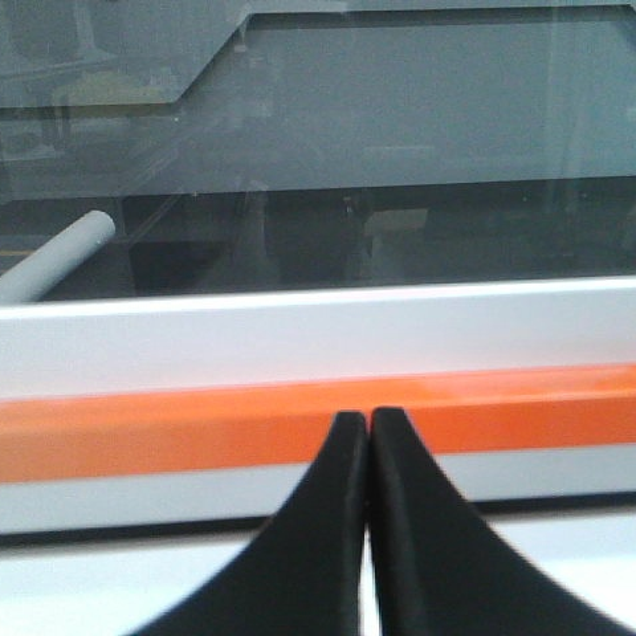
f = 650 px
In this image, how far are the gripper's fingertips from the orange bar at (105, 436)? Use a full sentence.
The Euclidean distance from the gripper fingertips to the orange bar at (105, 436) is 15.1 centimeters.
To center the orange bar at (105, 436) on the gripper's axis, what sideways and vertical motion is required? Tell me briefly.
Move 9.3 centimeters to the left and 6.5 centimeters down.
